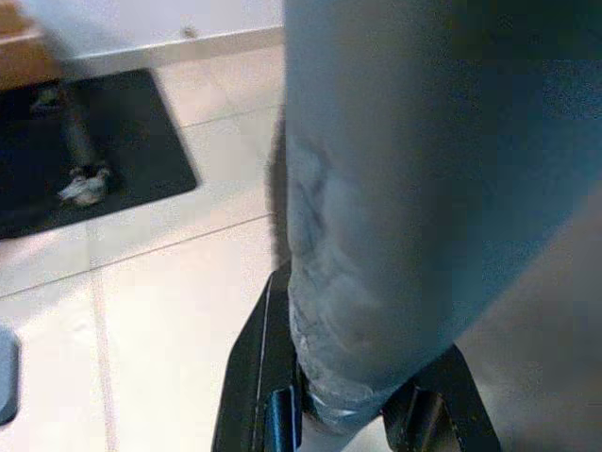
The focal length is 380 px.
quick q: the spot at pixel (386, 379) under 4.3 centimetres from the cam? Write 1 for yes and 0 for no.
0
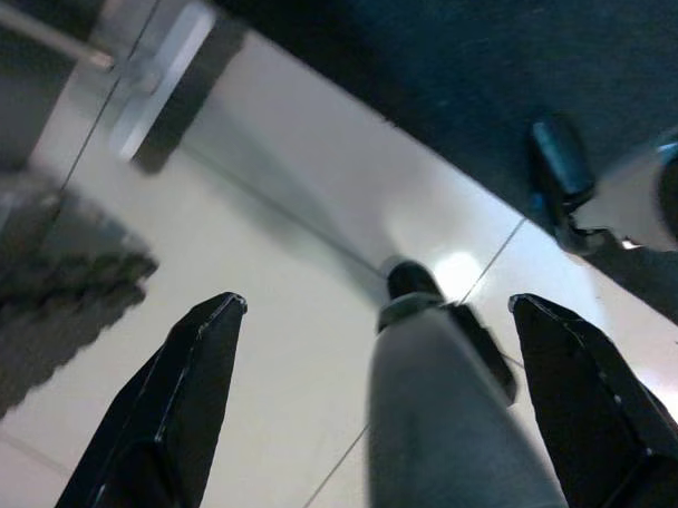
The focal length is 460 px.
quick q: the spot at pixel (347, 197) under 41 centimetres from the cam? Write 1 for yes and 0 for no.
0
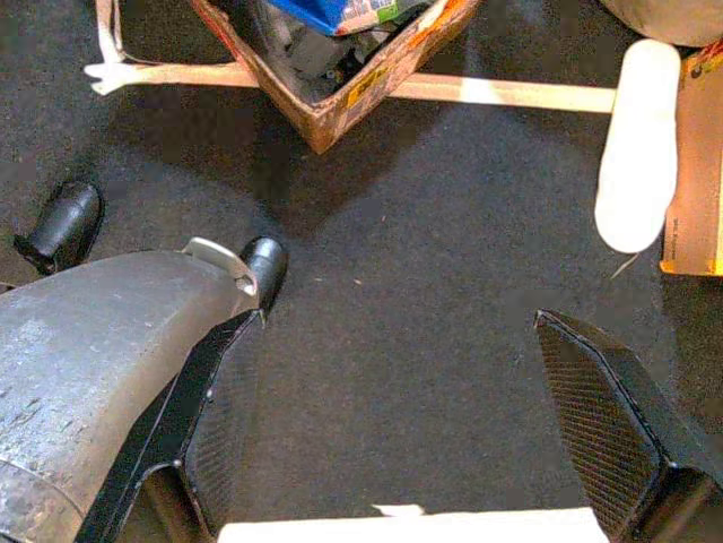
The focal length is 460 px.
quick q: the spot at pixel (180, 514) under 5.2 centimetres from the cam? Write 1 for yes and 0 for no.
0
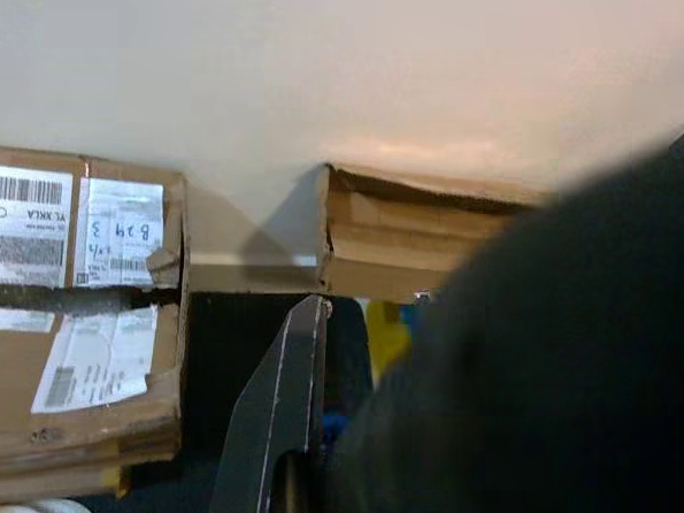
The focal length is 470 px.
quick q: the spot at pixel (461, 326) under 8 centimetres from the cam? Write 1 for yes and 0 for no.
0
